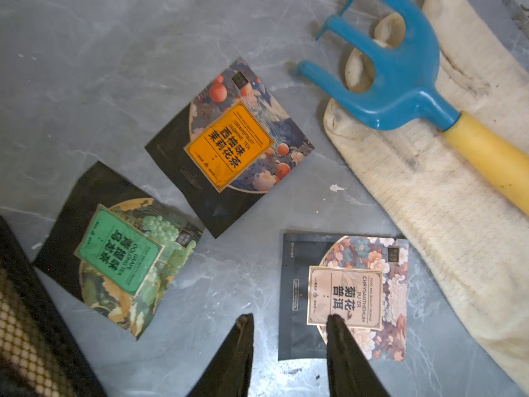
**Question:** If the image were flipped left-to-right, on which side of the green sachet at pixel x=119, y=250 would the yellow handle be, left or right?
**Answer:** left

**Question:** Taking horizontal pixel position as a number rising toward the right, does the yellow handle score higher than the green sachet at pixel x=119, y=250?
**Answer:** yes

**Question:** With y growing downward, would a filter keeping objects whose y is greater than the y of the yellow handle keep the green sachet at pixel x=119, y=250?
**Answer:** yes

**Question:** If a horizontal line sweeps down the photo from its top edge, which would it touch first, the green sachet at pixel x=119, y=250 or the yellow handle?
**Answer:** the yellow handle

